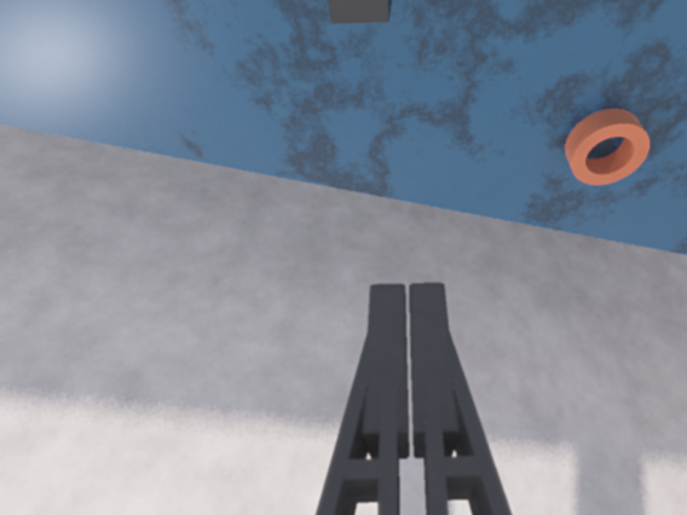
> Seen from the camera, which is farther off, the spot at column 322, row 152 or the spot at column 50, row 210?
spot at column 50, row 210
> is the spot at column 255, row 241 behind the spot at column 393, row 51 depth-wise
Yes
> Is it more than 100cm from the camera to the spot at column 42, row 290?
No
